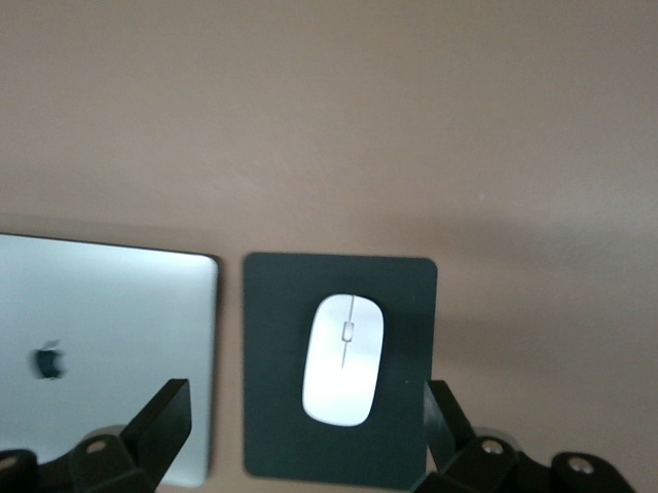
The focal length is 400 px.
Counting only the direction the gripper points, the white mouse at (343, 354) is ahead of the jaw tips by 0.151m.
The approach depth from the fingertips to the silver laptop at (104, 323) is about 0.178m.
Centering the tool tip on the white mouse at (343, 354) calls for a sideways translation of 0.019m to the right.
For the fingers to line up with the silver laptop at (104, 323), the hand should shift 0.188m to the left.
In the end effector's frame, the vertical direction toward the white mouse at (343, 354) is down.
